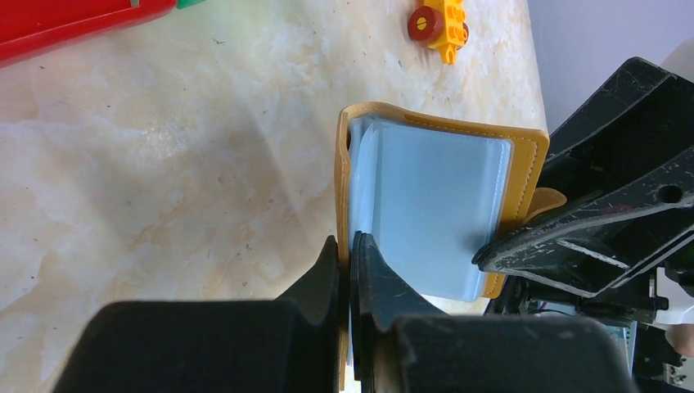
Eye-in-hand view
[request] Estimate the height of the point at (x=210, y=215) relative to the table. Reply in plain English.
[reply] Its height is 0.0 inches.
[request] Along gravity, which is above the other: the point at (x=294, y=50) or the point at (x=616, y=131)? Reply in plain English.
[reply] The point at (x=616, y=131) is higher.
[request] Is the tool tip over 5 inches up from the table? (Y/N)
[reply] N.
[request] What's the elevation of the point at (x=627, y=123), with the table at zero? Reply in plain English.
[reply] Its height is 5.9 inches.
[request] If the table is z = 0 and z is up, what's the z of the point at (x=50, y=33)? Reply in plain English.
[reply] It's 1.3 inches up.
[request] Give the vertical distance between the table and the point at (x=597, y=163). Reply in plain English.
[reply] Its height is 5.5 inches.
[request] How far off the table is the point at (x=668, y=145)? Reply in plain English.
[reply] Its height is 6.5 inches.
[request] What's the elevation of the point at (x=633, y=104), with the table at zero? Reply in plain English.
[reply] It's 6.0 inches up.
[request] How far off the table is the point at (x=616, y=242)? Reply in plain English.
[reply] Its height is 5.8 inches.
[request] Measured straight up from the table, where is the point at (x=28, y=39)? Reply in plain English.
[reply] Its height is 1.3 inches.
